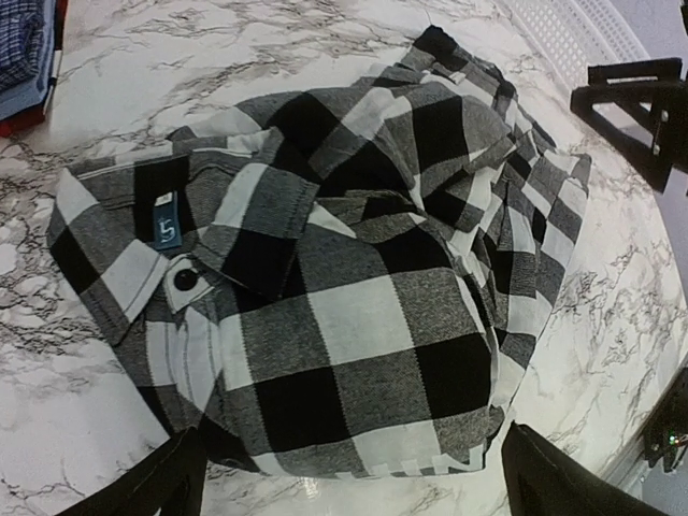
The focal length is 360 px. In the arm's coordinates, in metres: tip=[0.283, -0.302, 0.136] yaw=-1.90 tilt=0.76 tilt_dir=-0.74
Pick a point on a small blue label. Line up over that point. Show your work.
Small blue label: at (166, 217)
Where the gripper would land: (302, 418)
Offset right in the picture: about -0.074 m
Offset up in the picture: about 0.103 m
Picture right, in the arm's axes = (cos(yaw), sin(yaw)) = (cos(-1.90), sin(-1.90)) = (-0.323, -0.946)
Picture up, in the arm's axes = (-sin(yaw), cos(yaw)) = (0.946, -0.323)
Move = offset right * picture right + offset up * picture up = -0.074 * (-0.323, -0.946) + 0.103 * (0.946, -0.323) = (0.121, 0.037) m
Goal = tip + move = (0.283, -0.302) + (0.121, 0.037) = (0.404, -0.265) m
Length of the move = sqrt(0.121^2 + 0.037^2) = 0.127 m
Lined up before the move (within 0.02 m)? 0.127 >= 0.02, so no
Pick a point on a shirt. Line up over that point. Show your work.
Shirt: at (318, 276)
Where the gripper would land: (302, 418)
Offset right in the picture: about 0.006 m
Offset up in the picture: about 0.064 m
Picture right, in the arm's axes = (cos(yaw), sin(yaw)) = (cos(-1.90), sin(-1.90)) = (-0.323, -0.946)
Picture up, in the arm's axes = (-sin(yaw), cos(yaw)) = (0.946, -0.323)
Move = offset right * picture right + offset up * picture up = 0.006 * (-0.323, -0.946) + 0.064 * (0.946, -0.323) = (0.059, -0.026) m
Goal = tip + move = (0.283, -0.302) + (0.059, -0.026) = (0.342, -0.328) m
Length of the move = sqrt(0.059^2 + (-0.026)^2) = 0.064 m
Lined up before the move (within 0.02 m)? 0.064 >= 0.02, so no
